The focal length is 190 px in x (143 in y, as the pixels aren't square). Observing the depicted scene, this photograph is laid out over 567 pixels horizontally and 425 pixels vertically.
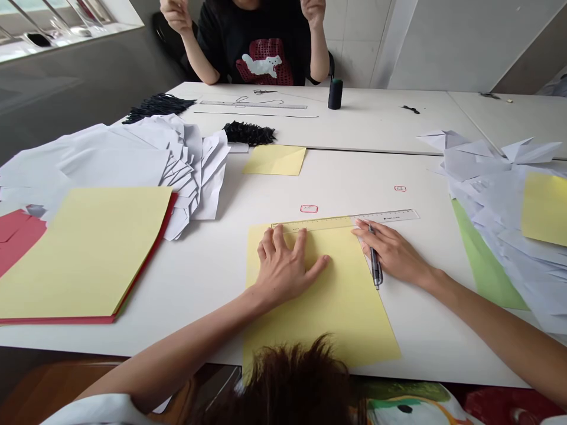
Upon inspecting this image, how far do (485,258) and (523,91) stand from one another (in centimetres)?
226.1

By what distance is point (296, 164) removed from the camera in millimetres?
498

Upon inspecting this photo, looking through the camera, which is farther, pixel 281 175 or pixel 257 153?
pixel 257 153

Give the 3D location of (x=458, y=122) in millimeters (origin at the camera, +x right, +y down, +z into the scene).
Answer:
(581, -402, 520)

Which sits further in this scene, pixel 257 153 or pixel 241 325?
pixel 257 153

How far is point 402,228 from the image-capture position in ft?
1.139

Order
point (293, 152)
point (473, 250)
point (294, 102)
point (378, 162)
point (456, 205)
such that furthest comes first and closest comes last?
point (294, 102)
point (293, 152)
point (378, 162)
point (456, 205)
point (473, 250)

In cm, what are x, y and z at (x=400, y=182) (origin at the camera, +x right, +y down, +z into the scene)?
(29.3, -10.2, 42.2)

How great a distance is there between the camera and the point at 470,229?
31.4cm

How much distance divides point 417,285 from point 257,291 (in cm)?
24.2

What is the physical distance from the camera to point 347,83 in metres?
1.350

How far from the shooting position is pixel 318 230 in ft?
1.205

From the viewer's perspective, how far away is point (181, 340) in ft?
0.838

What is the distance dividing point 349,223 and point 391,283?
161 mm

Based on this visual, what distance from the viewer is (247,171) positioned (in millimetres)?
502

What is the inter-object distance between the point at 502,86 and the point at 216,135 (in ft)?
7.422

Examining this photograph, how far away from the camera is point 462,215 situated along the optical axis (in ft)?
1.094

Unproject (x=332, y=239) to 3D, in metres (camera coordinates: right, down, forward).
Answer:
(0.096, 0.068, 0.352)

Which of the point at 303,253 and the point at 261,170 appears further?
the point at 261,170

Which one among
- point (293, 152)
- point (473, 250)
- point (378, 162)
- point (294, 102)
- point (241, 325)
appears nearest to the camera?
point (241, 325)

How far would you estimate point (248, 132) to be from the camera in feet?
1.891

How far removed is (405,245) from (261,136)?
21.09 inches

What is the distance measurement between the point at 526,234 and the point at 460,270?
17.0cm
